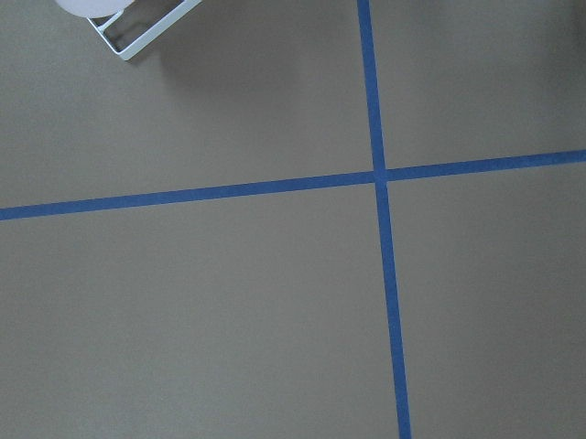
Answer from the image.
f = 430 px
1. How far away from the viewer does the point at <176, 139> sit? Use a full sentence.
The point at <176, 139> appears at a camera distance of 0.362m.
2. Give the depth of the point at <354, 68> relative to the camera. Use a full sentence.
The camera depth at the point at <354, 68> is 0.354m.
3. So how far away from us is the point at <318, 42> in this picture? Use a full sentence.
Along the camera's viewing axis, the point at <318, 42> is 0.355m out.
4. What's the depth to the point at <460, 321>? Use a full sentence.
In camera coordinates, the point at <460, 321> has a depth of 0.353m.
5. Camera-to-point at <228, 79> range? Use a full sentence.
Measured from the camera, the point at <228, 79> is 0.359m away.
6. Estimate the true distance between the point at <354, 68> and the point at <142, 182>. Use a full sentence.
The distance of the point at <354, 68> from the point at <142, 182> is about 0.203m.
